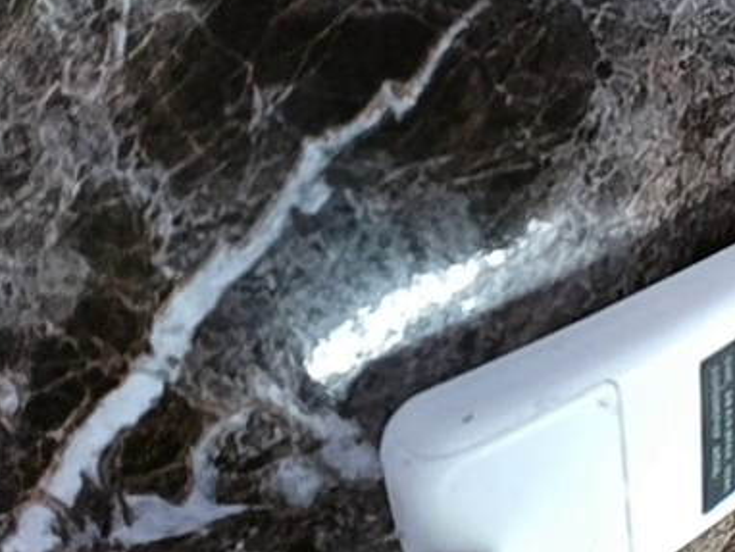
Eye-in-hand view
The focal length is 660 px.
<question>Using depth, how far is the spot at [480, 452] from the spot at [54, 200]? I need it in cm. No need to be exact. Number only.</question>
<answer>6</answer>
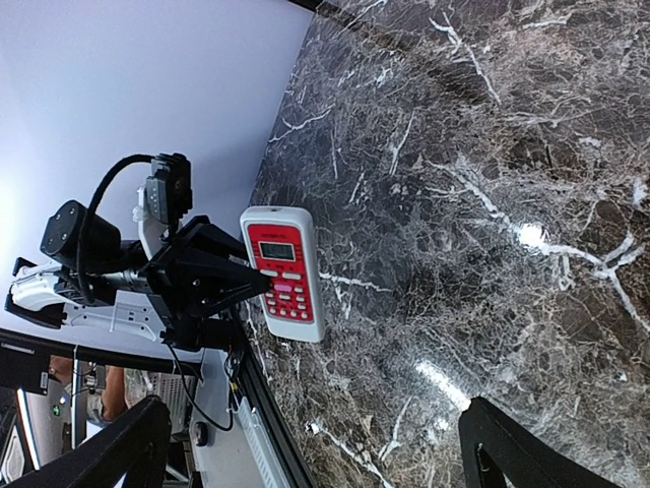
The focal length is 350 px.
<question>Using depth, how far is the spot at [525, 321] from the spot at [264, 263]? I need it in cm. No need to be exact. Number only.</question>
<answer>19</answer>
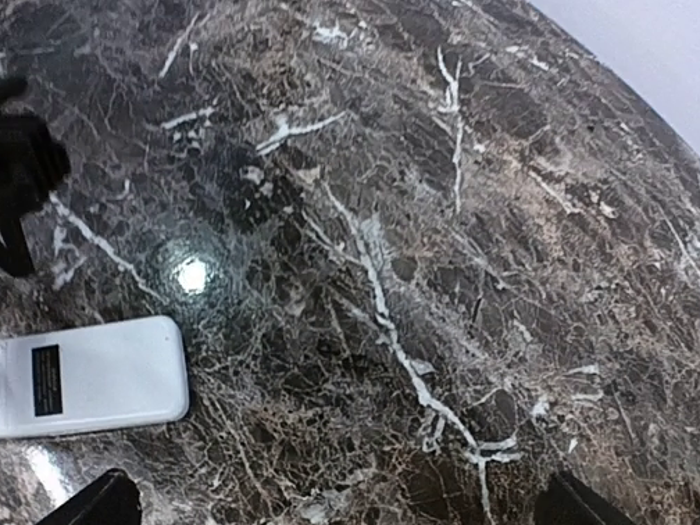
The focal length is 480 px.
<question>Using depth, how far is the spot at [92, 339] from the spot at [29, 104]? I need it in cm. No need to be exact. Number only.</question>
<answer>22</answer>
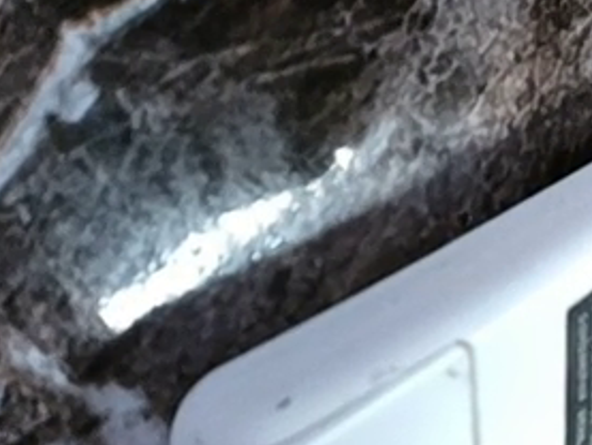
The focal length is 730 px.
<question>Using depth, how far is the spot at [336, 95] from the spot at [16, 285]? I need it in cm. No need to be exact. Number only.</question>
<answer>4</answer>
